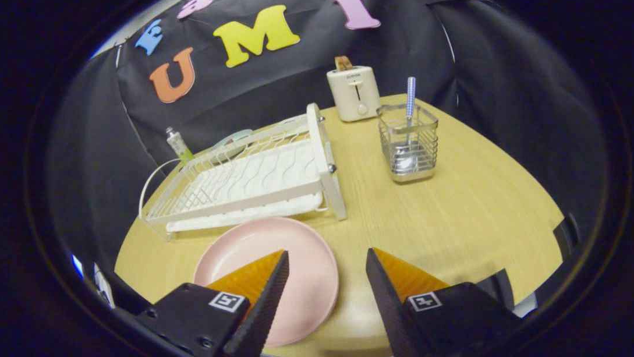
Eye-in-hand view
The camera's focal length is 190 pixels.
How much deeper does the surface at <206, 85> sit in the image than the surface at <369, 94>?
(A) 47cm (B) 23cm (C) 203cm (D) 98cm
B
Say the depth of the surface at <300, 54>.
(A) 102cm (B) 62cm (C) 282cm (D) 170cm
B
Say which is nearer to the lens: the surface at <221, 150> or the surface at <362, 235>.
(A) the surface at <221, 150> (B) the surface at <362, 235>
B
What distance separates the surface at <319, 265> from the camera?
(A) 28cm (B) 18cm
B
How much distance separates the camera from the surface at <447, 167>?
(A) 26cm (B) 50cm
A
